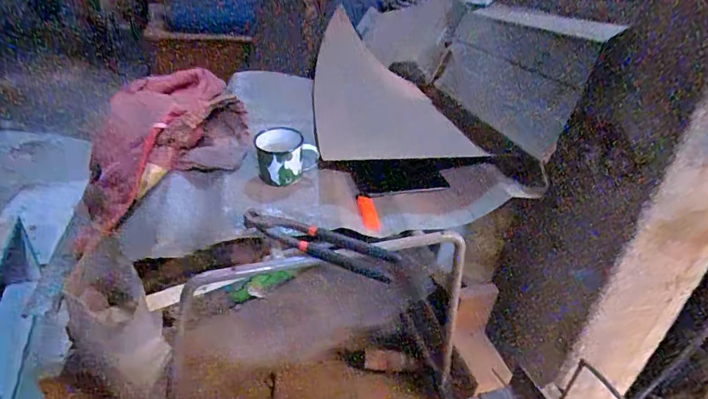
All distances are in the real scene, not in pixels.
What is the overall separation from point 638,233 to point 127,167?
0.86 meters

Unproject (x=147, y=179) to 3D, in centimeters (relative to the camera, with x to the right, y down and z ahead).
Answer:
(-37.1, -3.6, 80.5)

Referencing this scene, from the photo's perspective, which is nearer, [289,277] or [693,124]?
[693,124]

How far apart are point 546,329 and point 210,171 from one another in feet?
2.22

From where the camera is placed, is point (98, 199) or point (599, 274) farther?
point (98, 199)

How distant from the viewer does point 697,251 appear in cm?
76.8

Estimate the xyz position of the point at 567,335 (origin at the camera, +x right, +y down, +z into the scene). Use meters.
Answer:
(0.386, 0.246, 0.816)

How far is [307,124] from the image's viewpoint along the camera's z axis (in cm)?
101.6

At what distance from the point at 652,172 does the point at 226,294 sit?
839 millimetres

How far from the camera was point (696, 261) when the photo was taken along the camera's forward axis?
2.561 ft

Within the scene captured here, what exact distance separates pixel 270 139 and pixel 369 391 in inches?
23.42

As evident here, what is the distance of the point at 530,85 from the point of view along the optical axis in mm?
758

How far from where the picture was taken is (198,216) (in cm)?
81.4

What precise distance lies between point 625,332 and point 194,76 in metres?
1.00

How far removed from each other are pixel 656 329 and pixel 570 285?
22.2 centimetres

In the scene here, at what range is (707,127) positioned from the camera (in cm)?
59.0

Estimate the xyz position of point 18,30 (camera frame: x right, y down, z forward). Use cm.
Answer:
(-39.6, -19.9, 52.8)

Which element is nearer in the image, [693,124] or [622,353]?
[693,124]

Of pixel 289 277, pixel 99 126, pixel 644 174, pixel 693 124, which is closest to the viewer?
pixel 693 124

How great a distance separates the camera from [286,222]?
0.66 meters

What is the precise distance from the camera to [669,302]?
82.1 centimetres

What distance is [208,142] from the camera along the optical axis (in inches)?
30.88

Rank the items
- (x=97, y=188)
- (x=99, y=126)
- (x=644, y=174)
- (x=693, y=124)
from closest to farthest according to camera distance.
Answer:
(x=693, y=124) < (x=644, y=174) < (x=99, y=126) < (x=97, y=188)
